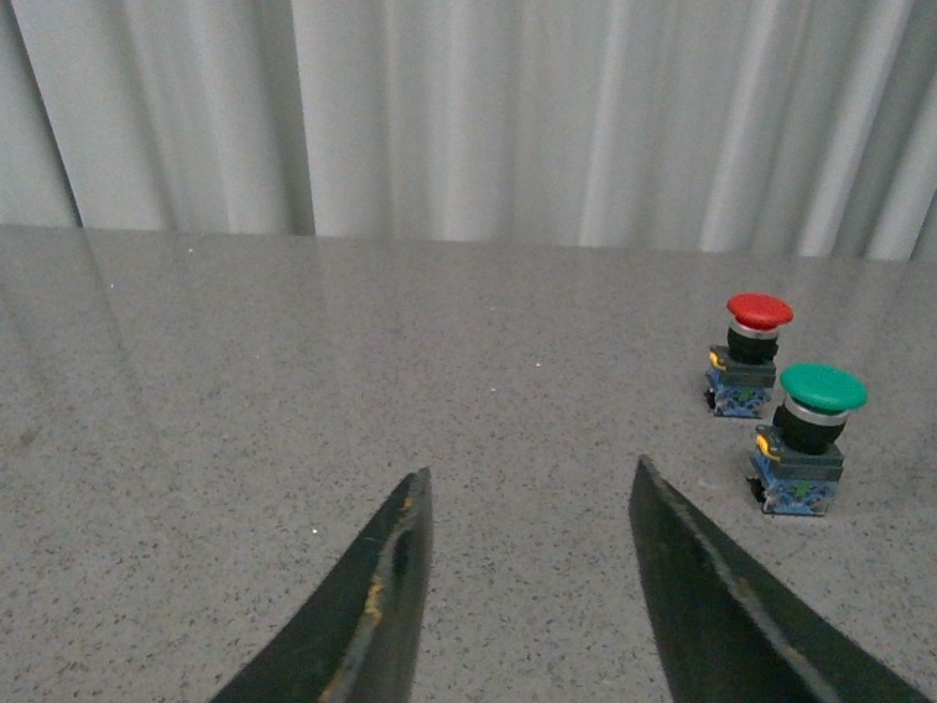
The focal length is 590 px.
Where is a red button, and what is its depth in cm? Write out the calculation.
Position in the image: (756, 311)
Edges: (731, 311), (792, 311)
Span in pixels = 792 - 731 = 61 px
Physical span ≈ 3.7 cm
Distance = focal length · physical span / span in pixels = 590 · 3.7 / 61 = 35.8 cm
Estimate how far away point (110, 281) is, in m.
0.58
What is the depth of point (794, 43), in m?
0.59
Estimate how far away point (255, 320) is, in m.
0.50
